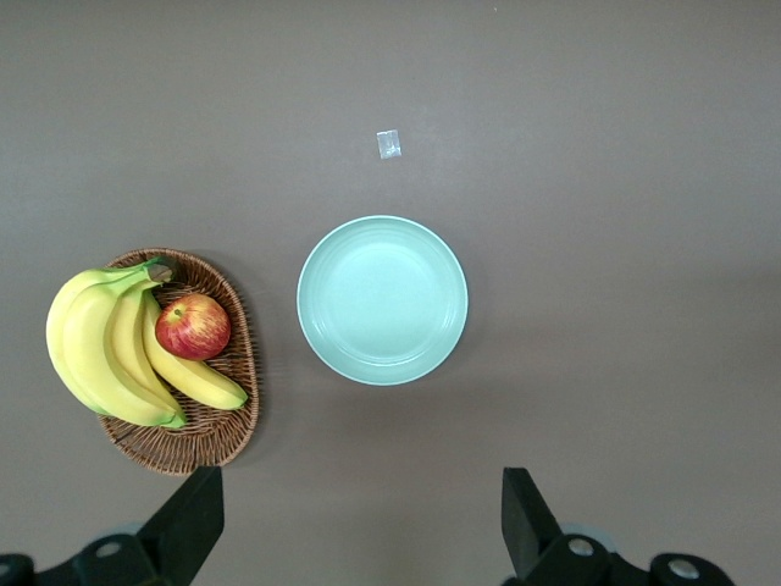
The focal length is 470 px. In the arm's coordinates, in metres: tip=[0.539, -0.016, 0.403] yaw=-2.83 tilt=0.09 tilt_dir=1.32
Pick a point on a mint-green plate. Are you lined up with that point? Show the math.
Mint-green plate: pixel (383, 299)
Where the gripper would land: (402, 293)
Error right in the image ~ -0.023 m
Error up in the image ~ -0.007 m
Image right, in the arm's axes = (cos(yaw), sin(yaw)) = (cos(-2.83), sin(-2.83)) = (-0.952, -0.307)
Image up, in the arm's axes = (-sin(yaw), cos(yaw)) = (0.307, -0.952)
Move = error right * image right + error up * image up = -0.023 * (-0.952, -0.307) + (-0.007) * (0.307, -0.952) = (0.020, 0.014) m
New position = tip + move = (0.539, -0.016) + (0.020, 0.014) = (0.559, -0.002) m
Length of the move = sqrt(0.020**2 + 0.014**2) = 0.024 m
Lined up (within 0.02 m)? 0.024 >= 0.02, so no
